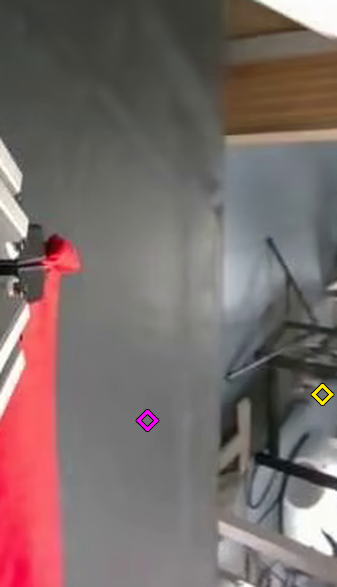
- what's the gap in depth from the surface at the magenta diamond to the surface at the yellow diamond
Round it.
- 274 cm
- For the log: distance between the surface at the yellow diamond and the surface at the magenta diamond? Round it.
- 292 cm
